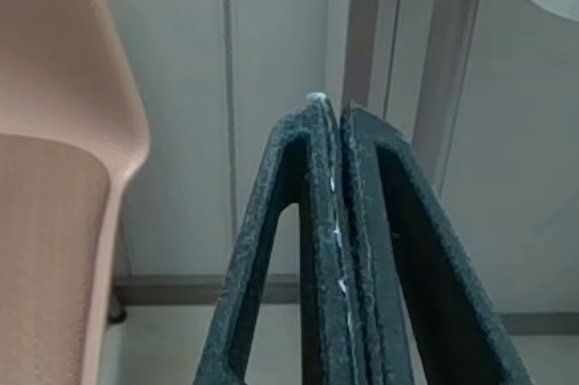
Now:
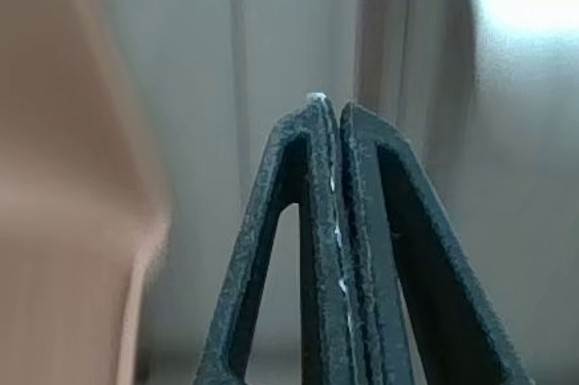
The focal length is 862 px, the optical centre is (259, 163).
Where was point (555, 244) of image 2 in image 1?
[547, 179]
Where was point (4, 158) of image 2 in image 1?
out of view
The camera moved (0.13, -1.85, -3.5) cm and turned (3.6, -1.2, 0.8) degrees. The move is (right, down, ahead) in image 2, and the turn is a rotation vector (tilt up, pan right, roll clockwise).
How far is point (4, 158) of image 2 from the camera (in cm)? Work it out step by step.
Same point in image 1: out of view, so can't triangulate
Depth by eye: about 63.7 cm
